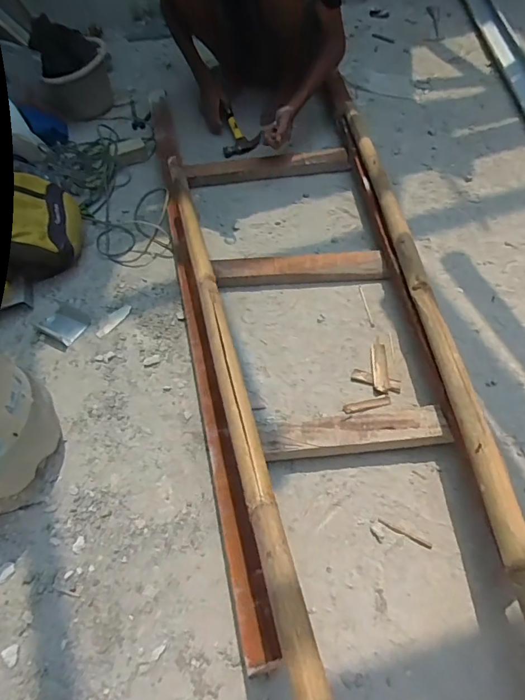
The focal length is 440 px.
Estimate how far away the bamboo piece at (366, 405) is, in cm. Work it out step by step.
Opposite edges: (342, 411), (390, 399)
Actual size ≈ 9.4 cm
Size in pixels = sqrt((390 - 342)^2 + (411 - 399)^2) = 49 px
Distance from the camera = focal length * actual size / size in pixels = 440 * 9.4 / 49 = 84.4 cm
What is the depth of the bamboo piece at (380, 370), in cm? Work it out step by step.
Opposite edges: (377, 341), (382, 393)
Actual size ≈ 10.7 cm
Size in pixels = sqrt((382 - 377)^2 + (393 - 341)^2) = 52 px
Distance from the camera = focal length * actual size / size in pixels = 440 * 10.7 / 52 = 90.5 cm
